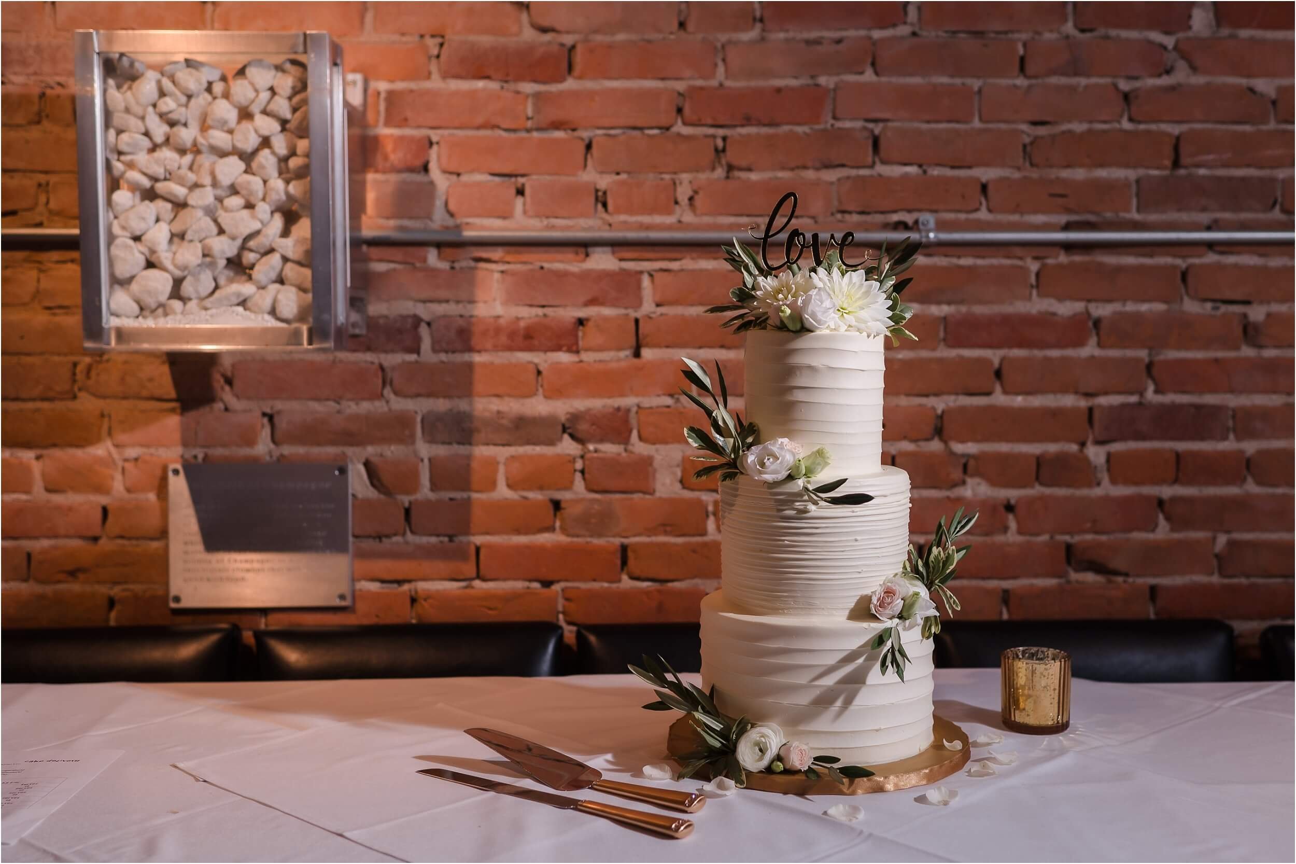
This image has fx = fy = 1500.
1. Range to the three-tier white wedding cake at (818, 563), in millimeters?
1559 millimeters
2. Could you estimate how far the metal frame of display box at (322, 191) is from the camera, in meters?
1.993 meters
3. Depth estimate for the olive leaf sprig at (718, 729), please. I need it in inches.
61.4 inches
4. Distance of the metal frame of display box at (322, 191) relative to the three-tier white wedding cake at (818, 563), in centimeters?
87.5 centimeters
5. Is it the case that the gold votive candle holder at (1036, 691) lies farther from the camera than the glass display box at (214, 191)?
no
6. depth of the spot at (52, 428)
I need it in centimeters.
231.1 centimeters
